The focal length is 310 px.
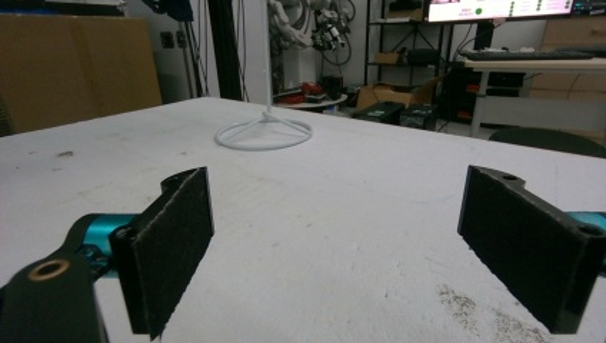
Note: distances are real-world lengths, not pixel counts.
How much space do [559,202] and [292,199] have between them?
0.22 metres

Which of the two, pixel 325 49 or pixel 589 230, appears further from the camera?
pixel 325 49

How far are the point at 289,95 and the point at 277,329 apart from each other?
236.4 centimetres

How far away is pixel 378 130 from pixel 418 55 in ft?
8.55

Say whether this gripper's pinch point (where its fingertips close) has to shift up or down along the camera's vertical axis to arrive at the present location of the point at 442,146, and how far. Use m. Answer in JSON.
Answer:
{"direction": "up", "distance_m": 0.037}

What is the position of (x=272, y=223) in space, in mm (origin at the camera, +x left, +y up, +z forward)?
(23, -40, 239)

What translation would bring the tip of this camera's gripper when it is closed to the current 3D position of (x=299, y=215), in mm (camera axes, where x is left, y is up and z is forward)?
(11, -29, 136)

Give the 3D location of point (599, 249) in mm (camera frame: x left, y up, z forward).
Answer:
(-58, -15, 60)

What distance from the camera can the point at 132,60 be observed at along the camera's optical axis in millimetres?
1603

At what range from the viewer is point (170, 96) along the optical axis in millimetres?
2023

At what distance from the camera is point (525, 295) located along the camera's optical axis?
0.252 ft

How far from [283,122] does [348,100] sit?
97.75 inches

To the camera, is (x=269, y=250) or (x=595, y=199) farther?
(x=595, y=199)

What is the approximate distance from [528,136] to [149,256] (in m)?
1.30

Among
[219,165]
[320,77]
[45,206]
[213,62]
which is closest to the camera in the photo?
[45,206]

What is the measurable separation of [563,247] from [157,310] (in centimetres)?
8.8

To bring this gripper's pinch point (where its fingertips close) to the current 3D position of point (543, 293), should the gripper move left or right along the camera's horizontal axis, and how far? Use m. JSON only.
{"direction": "right", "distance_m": 0.047}

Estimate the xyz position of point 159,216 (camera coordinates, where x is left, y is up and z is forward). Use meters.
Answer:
(0.032, -0.010, 0.069)

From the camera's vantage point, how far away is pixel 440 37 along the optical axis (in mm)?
2608

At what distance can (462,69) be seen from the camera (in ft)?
8.14

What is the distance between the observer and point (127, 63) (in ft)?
5.20

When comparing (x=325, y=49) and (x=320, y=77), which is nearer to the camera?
(x=325, y=49)

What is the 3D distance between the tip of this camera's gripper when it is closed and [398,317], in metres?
0.09

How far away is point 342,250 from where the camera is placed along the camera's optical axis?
20.7 cm

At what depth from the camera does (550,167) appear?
0.31 meters

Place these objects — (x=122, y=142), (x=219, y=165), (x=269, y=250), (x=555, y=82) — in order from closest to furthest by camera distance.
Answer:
(x=269, y=250) → (x=219, y=165) → (x=122, y=142) → (x=555, y=82)

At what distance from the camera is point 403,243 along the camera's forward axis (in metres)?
0.21
